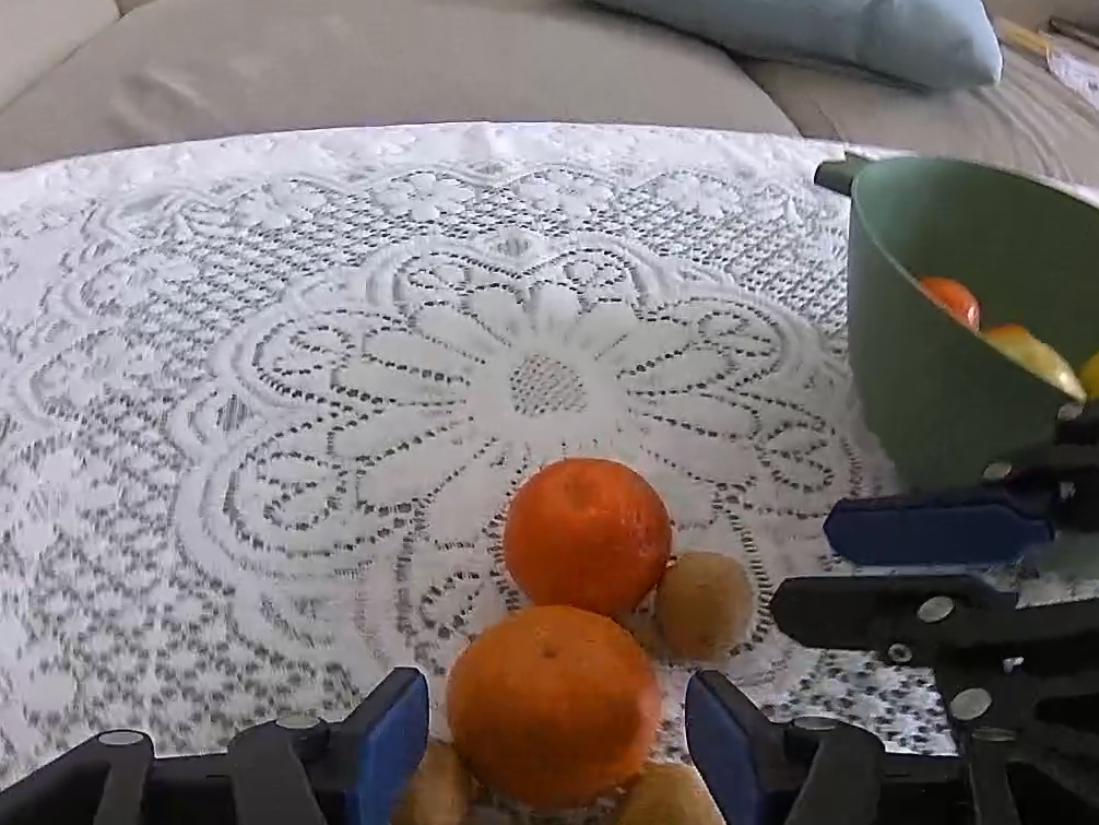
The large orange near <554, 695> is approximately 4 cm in width.
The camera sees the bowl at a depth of 31 cm.
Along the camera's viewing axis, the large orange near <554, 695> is 16 cm out.
